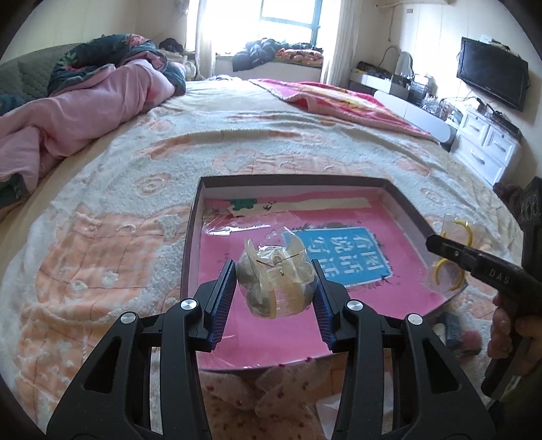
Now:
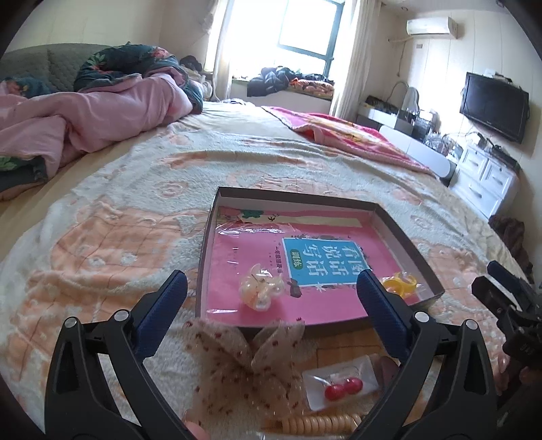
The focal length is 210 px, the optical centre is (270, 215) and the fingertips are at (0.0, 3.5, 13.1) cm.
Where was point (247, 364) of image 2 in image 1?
[250, 409]
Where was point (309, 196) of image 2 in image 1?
[308, 177]
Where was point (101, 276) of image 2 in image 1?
[83, 305]
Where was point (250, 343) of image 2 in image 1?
[251, 386]
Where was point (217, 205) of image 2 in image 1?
[202, 199]
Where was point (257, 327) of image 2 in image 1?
[256, 368]
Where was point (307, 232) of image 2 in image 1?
[311, 220]
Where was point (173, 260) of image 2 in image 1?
[156, 276]
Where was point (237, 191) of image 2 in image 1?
[224, 180]
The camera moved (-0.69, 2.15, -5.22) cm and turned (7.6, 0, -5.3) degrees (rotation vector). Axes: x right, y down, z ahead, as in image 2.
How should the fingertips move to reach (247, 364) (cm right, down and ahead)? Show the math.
Same point in image 1: (250, 409)
Lens distortion: too large to triangulate
Depth ≈ 12.2 cm
Right of the camera ≈ -1.7 cm
Down from the camera ≈ 10.7 cm
Offset = (right, down, depth) - fingertips = (-1.7, 10.7, 12.2) - (0.0, 3.5, 13.1) = (-1.7, 7.2, -0.9) cm
Between the fingers? no
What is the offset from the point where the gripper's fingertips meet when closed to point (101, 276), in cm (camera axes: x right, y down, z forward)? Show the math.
Same point in image 1: (83, 305)
Lens distortion: too large to triangulate
Depth ≈ 17.0 cm
Right of the camera ≈ -18.9 cm
Down from the camera ≈ 6.8 cm
Offset = (right, down, depth) - fingertips = (-18.9, 6.8, 17.0) - (0.0, 3.5, 13.1) = (-18.9, 3.3, 3.9) cm
Between the fingers? no
